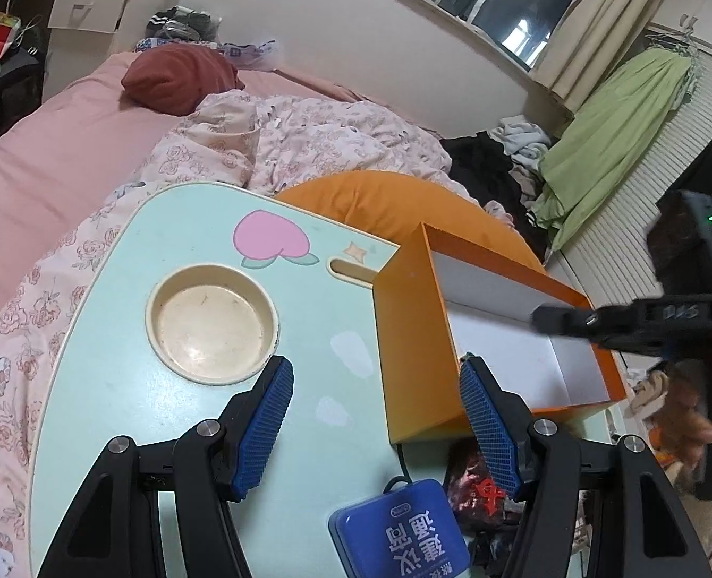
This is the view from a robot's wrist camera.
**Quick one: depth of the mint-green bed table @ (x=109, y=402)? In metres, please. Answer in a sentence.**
The camera is separated from the mint-green bed table @ (x=109, y=402) by 0.122 metres.

